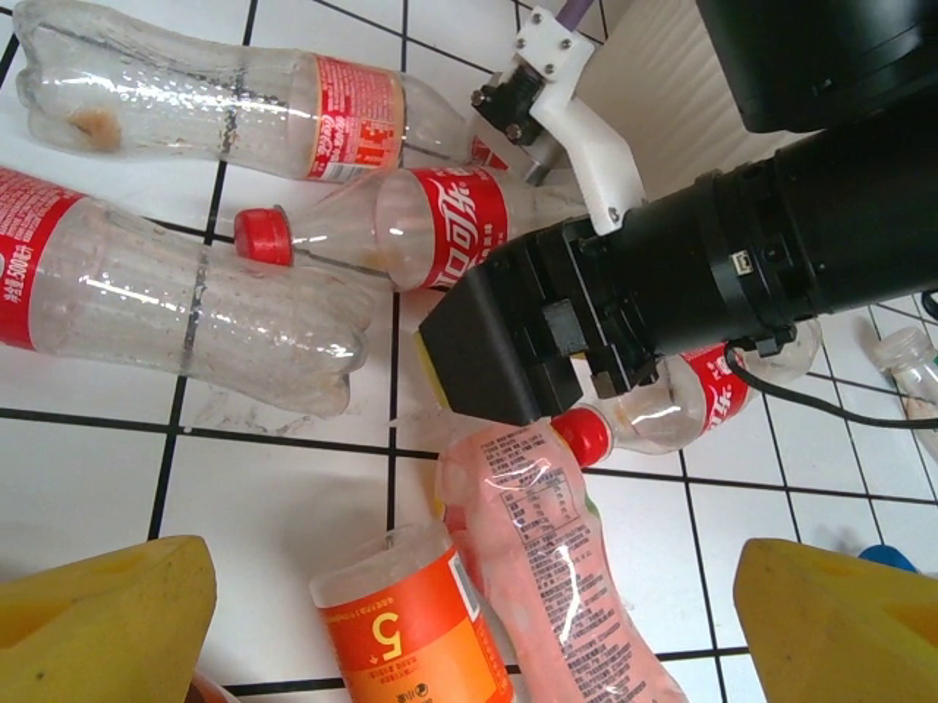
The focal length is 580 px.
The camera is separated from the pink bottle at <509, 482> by twenty-four centimetres.
